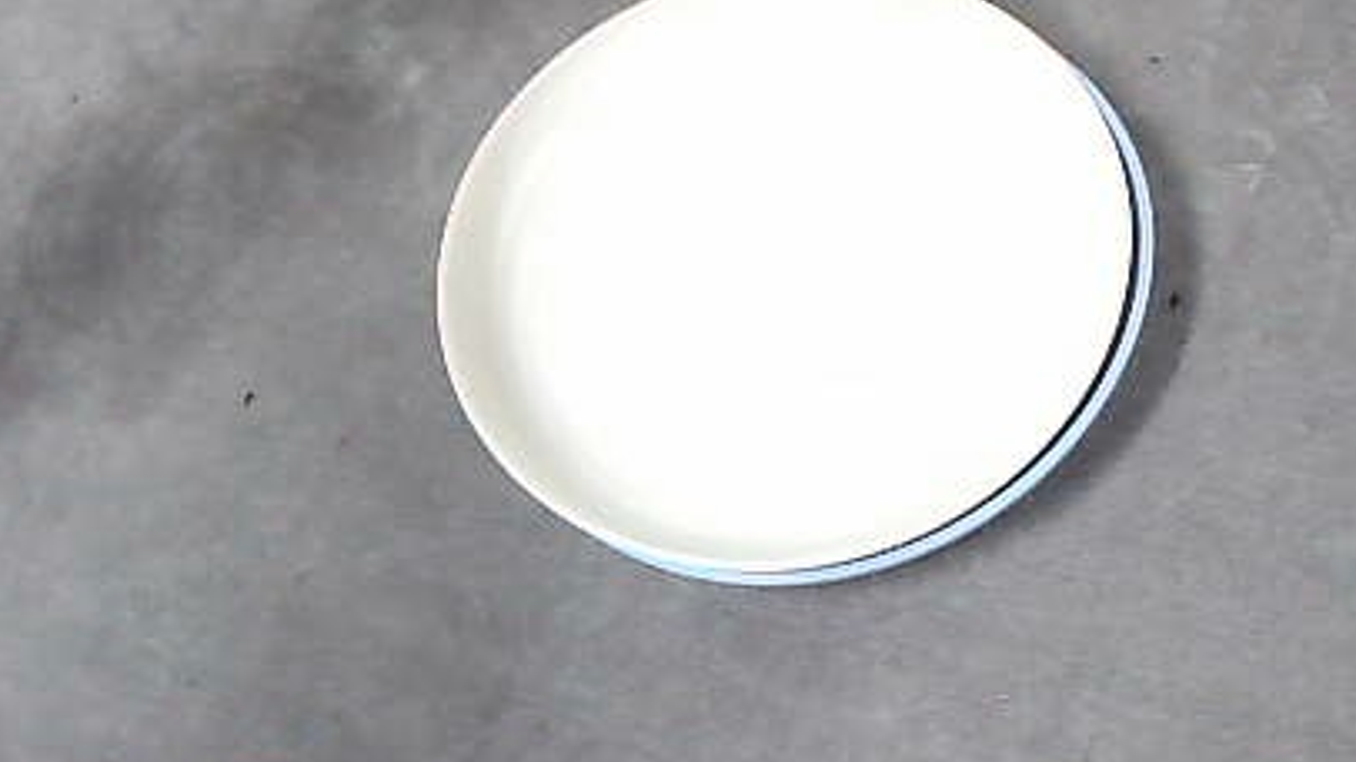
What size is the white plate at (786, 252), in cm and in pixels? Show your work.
Real size ~ 19.9 cm
Edges: (579, 523), (998, 11)
Size in pixels = sqrt((998 - 579)**2 + (523 - 11)**2) = 662 px
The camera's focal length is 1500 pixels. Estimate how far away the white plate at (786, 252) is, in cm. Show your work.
Distance from the camera = focal length * real size / size in pixels = 1500 * 19.9 / 662 = 45.1 cm
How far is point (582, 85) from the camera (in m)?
0.495
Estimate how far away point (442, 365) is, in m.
0.487
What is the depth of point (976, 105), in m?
0.462
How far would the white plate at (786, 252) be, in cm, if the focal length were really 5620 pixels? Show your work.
Distance from the camera = focal length * real size / size in pixels = 5620 * 19.9 / 662 = 168.9 cm
